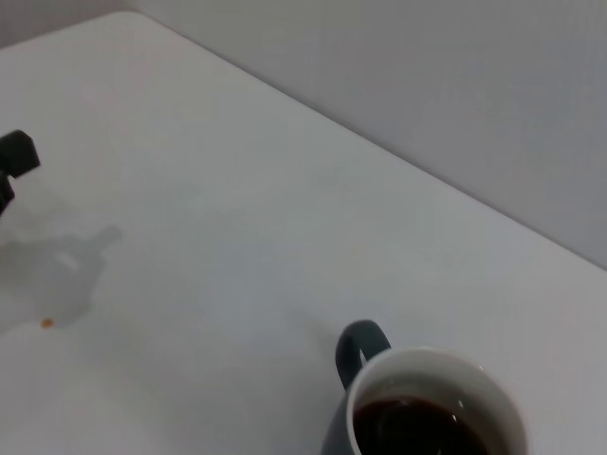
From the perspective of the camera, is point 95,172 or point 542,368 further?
point 95,172

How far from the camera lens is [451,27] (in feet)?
1.322

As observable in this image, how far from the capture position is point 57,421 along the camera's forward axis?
1.045 ft

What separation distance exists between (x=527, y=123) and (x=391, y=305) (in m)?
0.162

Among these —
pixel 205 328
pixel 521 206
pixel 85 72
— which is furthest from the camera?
pixel 85 72

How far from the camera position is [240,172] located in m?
0.481

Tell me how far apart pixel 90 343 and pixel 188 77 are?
31.7 cm

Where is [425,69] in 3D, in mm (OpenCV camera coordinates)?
(88, -122, 440)

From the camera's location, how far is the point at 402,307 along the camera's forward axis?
1.289 ft

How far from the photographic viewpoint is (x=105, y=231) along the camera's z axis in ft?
1.381

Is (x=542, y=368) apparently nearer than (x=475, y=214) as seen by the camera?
Yes

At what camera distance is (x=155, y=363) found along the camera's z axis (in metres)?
0.348

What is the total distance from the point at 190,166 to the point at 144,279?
124 millimetres

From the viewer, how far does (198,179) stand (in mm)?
470

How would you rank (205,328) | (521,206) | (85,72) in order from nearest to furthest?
(205,328) < (521,206) < (85,72)

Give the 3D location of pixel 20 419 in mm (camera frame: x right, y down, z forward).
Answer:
(-159, 105, 318)

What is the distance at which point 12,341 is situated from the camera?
351 millimetres

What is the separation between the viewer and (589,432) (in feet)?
1.116

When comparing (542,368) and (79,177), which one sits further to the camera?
(79,177)

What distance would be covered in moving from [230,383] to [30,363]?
11.8 cm

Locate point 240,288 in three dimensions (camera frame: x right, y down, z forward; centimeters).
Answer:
(-4.8, 4.1, 39.4)

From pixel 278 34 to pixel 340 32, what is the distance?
0.253 feet

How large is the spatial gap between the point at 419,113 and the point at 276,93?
6.44 inches
